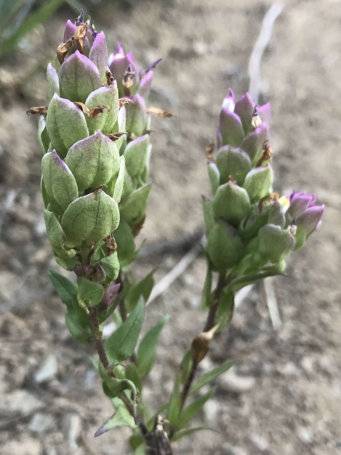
Comparing the plant stem at <206, 329> and the small pebble at <235, 382>, the smaller distance from the camera belongs to the plant stem.
The distance between the camera and the point at <143, 350> comes out to 14.5 centimeters.
From the lens, the point at <264, 383> is about 19.3 centimeters away.
Straight-line distance, the plant stem at <206, 329> to the small pebble at <235, 382>: 5.6 centimeters.
The z-distance from the camera to the point at <179, 209> is 24.4 centimeters.
The straight-line distance between the point at <179, 209> and the point at <44, 48> is 10.2 centimeters.
In this image, the depth of the point at <44, 48> is roughly 28.2 centimeters.
The point at <264, 383> lies at a distance from the point at <143, 350> of about 6.2 centimeters.
